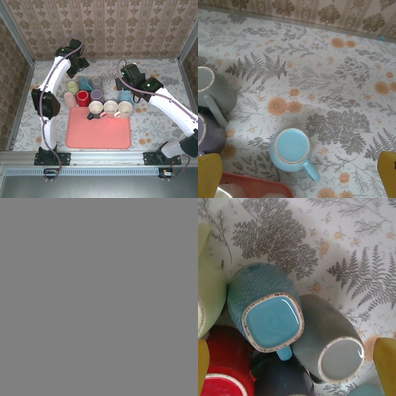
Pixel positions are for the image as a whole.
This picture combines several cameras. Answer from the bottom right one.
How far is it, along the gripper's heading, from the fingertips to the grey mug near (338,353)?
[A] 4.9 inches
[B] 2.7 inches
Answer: [B] 2.7 inches
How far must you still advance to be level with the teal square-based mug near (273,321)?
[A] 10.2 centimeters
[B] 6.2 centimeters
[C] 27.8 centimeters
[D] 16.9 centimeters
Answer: [B] 6.2 centimeters
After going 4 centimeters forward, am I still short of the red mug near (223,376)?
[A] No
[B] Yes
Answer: [B] Yes
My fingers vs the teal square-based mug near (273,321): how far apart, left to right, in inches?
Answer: Left 0.5 inches.
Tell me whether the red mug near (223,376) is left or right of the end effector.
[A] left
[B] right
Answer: [A] left
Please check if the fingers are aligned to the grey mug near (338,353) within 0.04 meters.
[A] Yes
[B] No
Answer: [B] No
